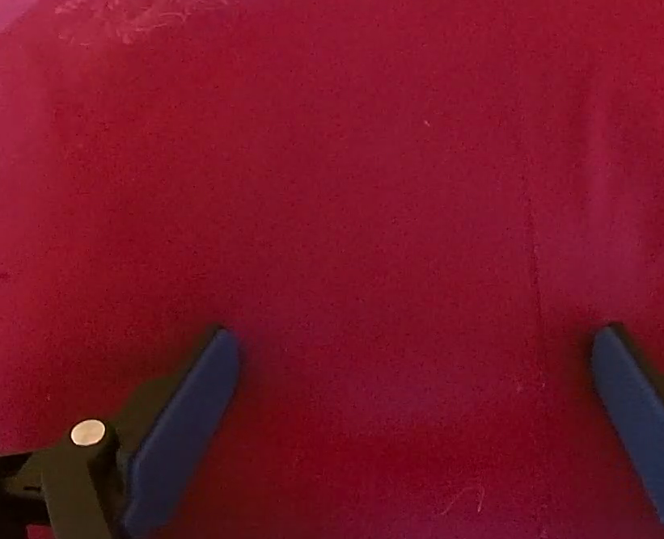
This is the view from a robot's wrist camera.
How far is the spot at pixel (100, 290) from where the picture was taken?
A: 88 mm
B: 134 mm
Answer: B
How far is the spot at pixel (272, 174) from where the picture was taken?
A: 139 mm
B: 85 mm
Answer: A
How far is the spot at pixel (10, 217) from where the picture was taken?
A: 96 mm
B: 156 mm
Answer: B
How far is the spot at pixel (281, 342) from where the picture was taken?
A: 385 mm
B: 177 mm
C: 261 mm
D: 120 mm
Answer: D
